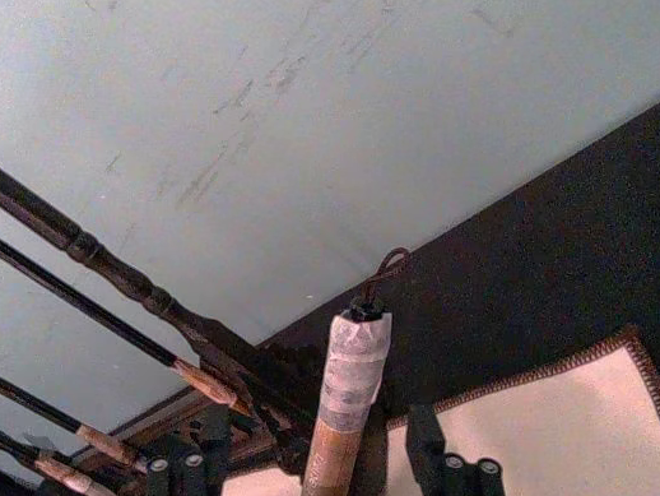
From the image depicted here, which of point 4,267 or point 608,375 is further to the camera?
point 4,267

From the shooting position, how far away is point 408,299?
376 mm

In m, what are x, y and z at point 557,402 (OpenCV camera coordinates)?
(0.105, 0.072, 0.237)

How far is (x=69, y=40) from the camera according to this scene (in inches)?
13.15

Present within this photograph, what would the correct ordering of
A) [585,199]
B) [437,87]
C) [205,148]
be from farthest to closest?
[205,148] → [437,87] → [585,199]

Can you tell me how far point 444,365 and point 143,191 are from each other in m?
0.278

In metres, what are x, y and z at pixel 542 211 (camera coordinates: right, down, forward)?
(0.135, -0.023, 0.331)

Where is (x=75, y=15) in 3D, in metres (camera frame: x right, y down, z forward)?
(-0.168, -0.153, 0.323)

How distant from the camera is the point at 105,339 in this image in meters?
0.571

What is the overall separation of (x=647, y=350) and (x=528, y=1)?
19.7 cm

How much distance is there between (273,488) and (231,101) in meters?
0.277

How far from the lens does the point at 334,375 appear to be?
121 mm

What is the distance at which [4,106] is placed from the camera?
375 millimetres

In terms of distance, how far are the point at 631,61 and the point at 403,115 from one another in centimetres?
13.5

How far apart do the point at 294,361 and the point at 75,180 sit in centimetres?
27.0

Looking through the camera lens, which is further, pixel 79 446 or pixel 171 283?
pixel 79 446

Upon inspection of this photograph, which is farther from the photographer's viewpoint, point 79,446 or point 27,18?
point 79,446

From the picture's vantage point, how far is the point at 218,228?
1.421 feet

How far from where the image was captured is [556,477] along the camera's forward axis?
0.712 ft

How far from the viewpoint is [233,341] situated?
24.6 cm

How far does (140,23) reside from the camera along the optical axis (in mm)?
322

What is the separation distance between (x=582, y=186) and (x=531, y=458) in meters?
0.171

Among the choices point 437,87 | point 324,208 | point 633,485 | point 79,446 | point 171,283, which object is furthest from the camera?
point 79,446
